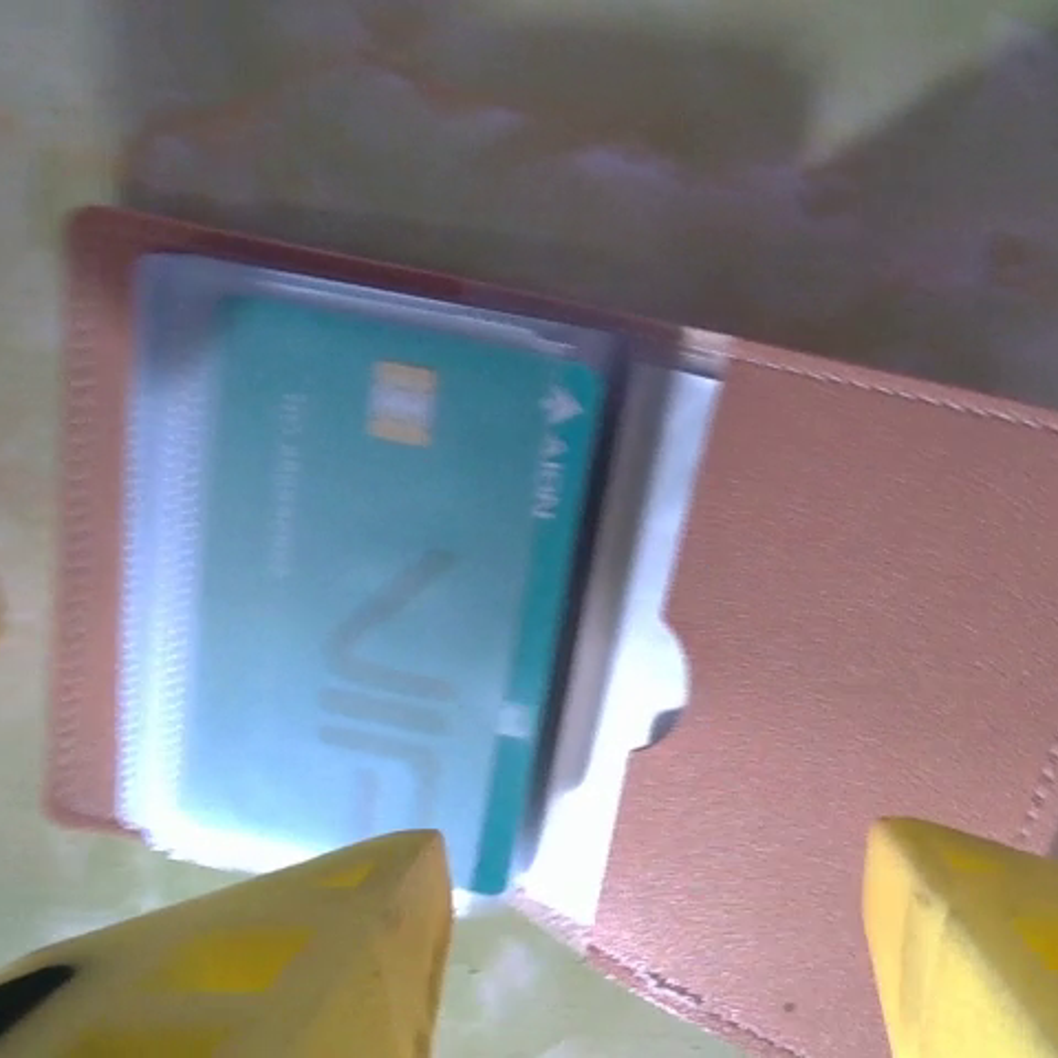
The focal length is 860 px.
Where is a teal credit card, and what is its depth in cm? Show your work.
Location: (397, 468)
Endpoints: (199, 559), (563, 623)
Apparent size = √((563 − 199)² + (623 − 559)²) = 370 px
True size ≈ 5.6 cm
Distance = focal length × true size / apparent size = 860 × 5.6 / 370 = 13.0 cm
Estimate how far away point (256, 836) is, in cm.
14.1
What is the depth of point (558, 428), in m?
0.12
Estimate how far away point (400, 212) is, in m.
0.13
